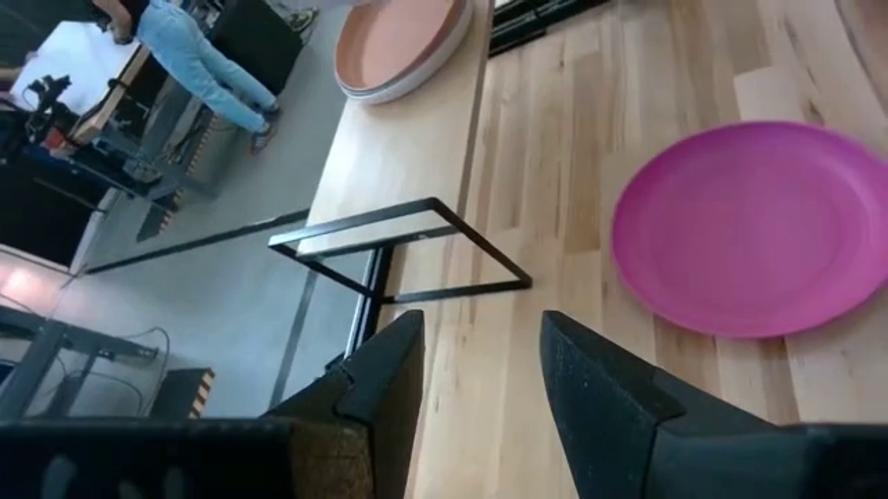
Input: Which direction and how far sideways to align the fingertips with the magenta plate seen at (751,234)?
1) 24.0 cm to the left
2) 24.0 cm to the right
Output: 2
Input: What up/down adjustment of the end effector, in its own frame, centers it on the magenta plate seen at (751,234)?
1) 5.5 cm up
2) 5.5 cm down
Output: 2
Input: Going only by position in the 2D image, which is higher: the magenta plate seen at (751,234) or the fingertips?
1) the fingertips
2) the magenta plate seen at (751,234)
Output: 2
